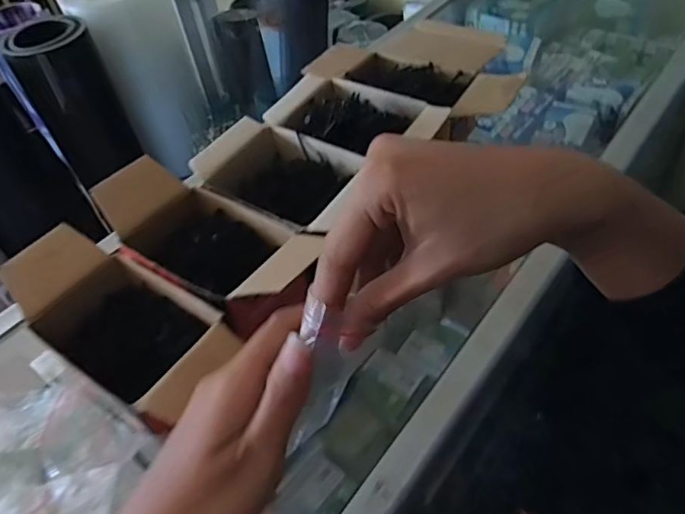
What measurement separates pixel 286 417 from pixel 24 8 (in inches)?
55.22

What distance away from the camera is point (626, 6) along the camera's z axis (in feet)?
3.043

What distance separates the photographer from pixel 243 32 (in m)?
1.011

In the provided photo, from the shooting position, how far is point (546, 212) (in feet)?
0.653

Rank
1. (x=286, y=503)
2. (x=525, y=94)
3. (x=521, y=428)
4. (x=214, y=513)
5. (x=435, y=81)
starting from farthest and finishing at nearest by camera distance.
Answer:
(x=525, y=94)
(x=521, y=428)
(x=435, y=81)
(x=286, y=503)
(x=214, y=513)

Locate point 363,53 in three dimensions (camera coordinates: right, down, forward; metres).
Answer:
(0.025, -0.237, 0.626)

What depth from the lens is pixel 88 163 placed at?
48.78 inches

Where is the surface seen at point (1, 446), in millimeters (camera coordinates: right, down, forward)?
(-249, 139, 403)

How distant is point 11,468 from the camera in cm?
39.9

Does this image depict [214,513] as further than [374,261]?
No

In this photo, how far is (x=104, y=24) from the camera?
4.117 ft

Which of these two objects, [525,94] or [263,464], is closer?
[263,464]

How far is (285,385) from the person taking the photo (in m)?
0.208

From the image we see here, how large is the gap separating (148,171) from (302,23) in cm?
44.6

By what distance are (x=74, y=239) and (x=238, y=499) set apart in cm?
29.5

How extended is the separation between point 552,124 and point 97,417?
625 millimetres

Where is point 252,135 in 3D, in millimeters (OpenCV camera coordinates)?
(-84, -114, 508)

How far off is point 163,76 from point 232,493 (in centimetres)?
135.9

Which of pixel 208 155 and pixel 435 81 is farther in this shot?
pixel 435 81

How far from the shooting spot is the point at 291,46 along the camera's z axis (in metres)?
0.818

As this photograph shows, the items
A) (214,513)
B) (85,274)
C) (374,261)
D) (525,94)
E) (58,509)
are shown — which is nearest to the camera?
(214,513)

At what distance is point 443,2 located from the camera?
96.2 centimetres

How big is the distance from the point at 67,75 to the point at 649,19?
3.741ft
